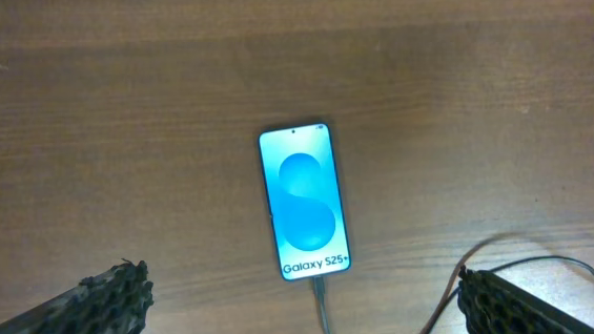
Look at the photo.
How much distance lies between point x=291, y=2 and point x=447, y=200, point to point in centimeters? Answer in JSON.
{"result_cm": 27.3}
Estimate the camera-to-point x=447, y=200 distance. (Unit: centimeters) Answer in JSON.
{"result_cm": 37.4}
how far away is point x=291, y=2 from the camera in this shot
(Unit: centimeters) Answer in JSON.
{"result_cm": 35.7}
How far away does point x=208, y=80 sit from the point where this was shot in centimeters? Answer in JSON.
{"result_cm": 35.6}
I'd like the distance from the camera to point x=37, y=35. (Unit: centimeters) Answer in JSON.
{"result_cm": 34.5}
